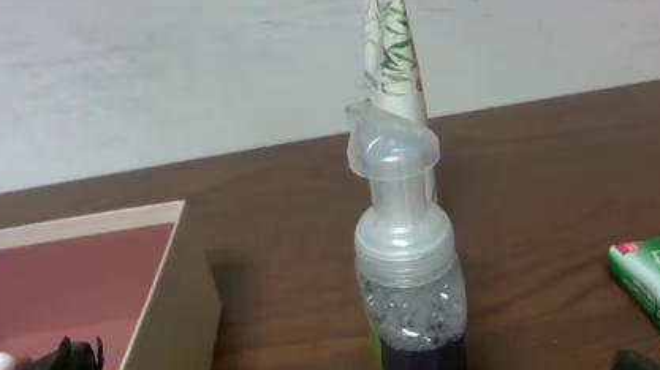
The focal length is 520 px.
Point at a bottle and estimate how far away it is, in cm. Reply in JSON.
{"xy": [405, 252], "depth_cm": 19.3}
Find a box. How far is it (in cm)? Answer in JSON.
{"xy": [92, 275], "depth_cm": 35.1}
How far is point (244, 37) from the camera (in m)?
0.53
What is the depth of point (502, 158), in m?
0.52
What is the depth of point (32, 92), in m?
0.54
